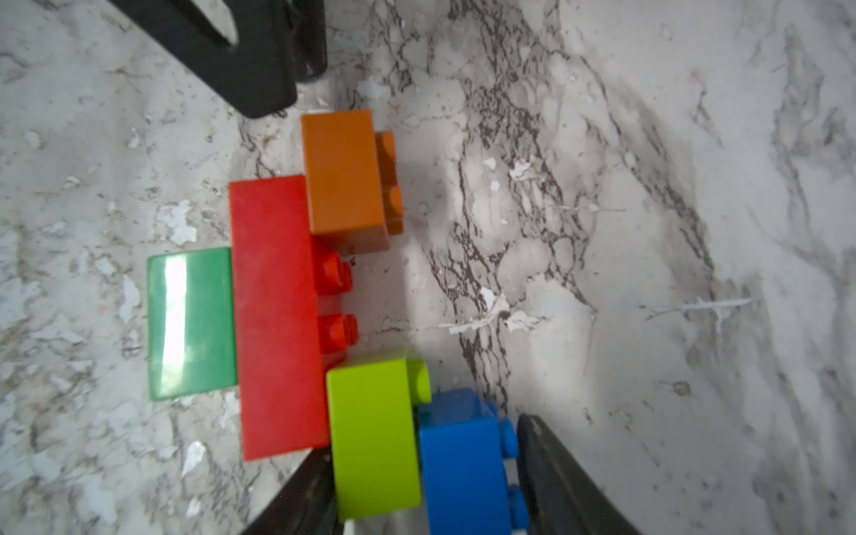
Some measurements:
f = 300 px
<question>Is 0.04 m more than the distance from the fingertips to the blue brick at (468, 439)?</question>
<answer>Yes</answer>
